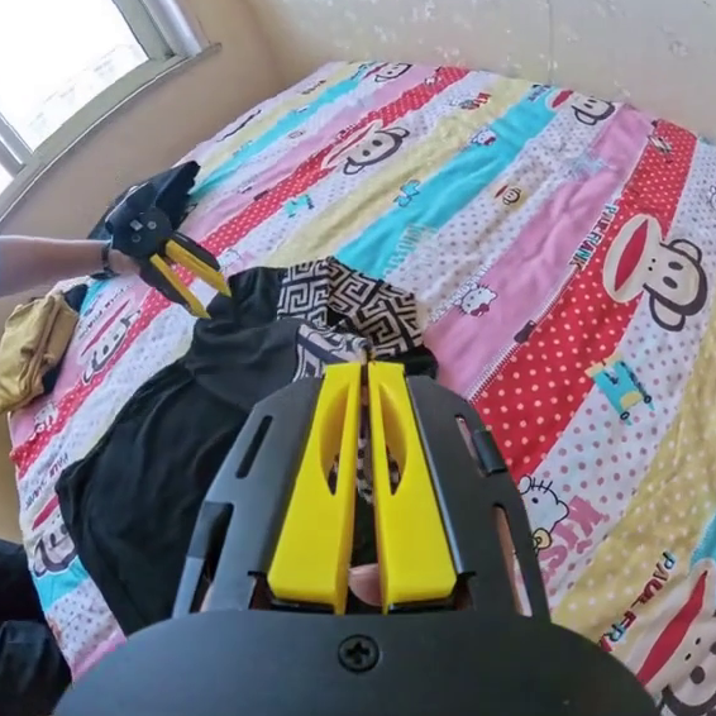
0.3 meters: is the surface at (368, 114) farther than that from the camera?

Yes

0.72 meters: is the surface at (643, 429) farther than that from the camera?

No

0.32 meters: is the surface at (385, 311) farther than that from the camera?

Yes

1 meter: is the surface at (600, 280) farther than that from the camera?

No

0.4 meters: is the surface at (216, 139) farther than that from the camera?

Yes

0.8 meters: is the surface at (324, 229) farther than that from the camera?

No

